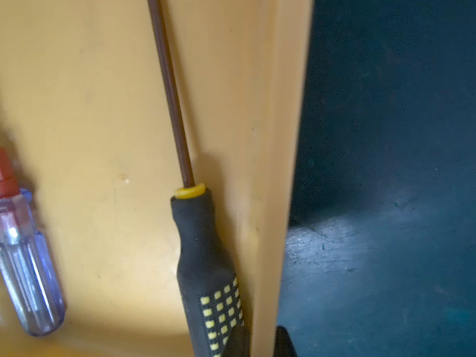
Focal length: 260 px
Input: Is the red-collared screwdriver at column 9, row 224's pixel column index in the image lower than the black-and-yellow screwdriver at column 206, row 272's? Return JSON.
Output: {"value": "yes"}
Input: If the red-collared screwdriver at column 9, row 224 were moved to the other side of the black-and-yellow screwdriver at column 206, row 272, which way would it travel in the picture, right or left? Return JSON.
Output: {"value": "right"}
